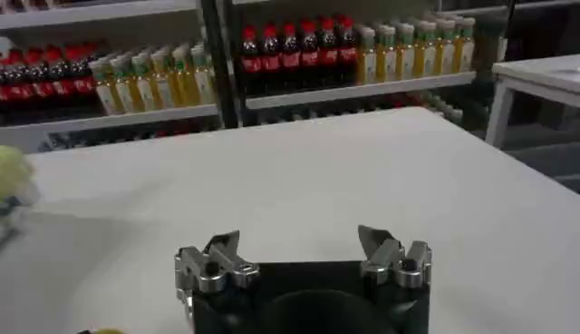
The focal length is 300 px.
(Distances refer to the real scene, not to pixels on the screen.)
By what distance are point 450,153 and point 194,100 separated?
0.93m

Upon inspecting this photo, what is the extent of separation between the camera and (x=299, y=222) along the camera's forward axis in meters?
0.36

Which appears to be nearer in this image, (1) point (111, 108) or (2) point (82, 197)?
(2) point (82, 197)

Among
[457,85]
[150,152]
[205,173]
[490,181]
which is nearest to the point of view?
[490,181]

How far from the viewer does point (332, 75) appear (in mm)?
1126

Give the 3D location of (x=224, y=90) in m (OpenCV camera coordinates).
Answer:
(-0.234, -0.277, 1.009)

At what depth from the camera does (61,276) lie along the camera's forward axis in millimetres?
311

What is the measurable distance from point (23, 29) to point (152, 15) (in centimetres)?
54.0

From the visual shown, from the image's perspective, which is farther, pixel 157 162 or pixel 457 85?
pixel 457 85

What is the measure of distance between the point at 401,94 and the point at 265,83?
2.001 ft

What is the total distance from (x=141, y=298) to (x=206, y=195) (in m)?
0.17

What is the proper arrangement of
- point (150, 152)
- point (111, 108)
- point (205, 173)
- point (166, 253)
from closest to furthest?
point (166, 253)
point (205, 173)
point (150, 152)
point (111, 108)

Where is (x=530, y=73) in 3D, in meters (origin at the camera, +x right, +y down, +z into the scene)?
(0.688, -0.287, 0.862)

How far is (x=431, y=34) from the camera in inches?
42.12

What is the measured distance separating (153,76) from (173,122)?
0.22 meters

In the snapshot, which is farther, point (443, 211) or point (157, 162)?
point (157, 162)

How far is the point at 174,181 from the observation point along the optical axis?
476 millimetres

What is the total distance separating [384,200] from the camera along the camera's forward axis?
38.3 centimetres

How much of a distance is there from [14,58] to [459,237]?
1459mm

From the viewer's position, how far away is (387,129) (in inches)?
23.21

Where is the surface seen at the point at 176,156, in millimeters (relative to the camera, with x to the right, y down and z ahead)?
(-219, -30, 559)

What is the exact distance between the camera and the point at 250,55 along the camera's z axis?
3.508ft

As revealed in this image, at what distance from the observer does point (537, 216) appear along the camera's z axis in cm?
33.0
